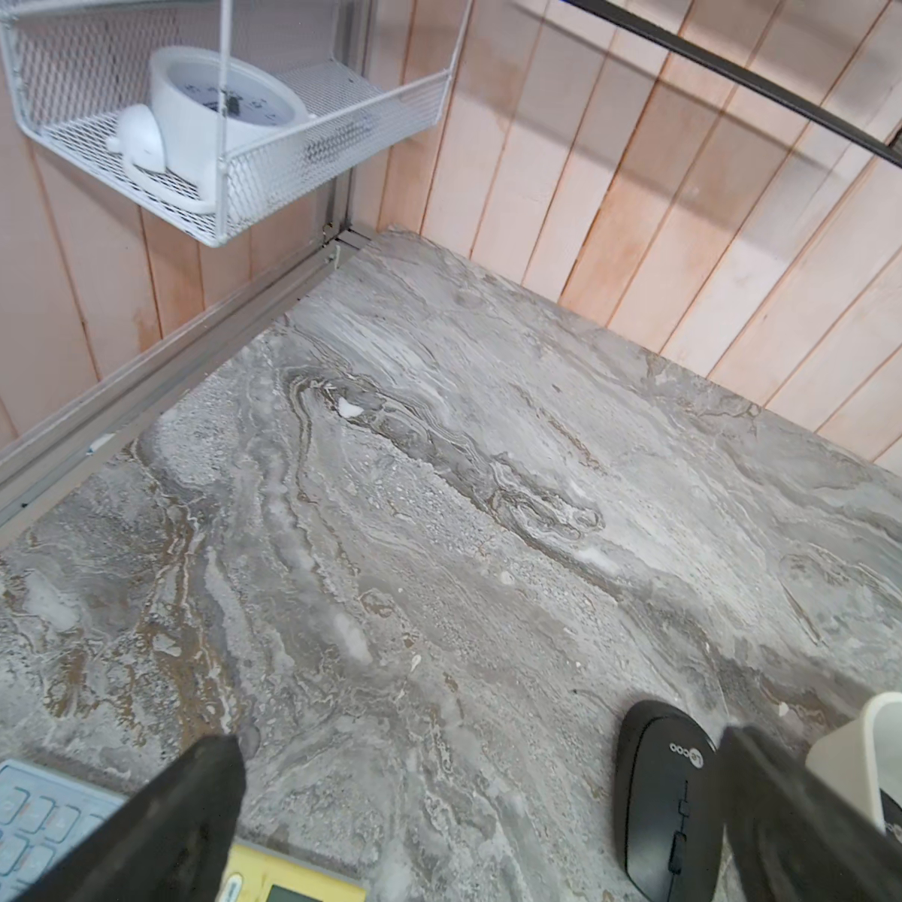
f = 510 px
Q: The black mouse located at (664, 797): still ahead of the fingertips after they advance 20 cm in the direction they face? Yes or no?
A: no
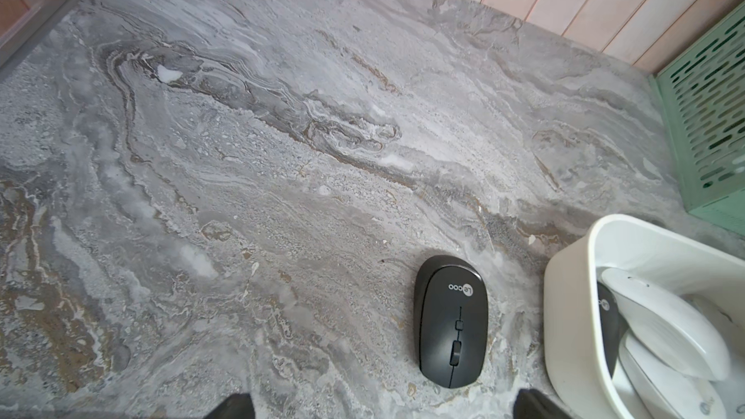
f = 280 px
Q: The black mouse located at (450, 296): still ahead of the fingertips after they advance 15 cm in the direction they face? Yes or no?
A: no
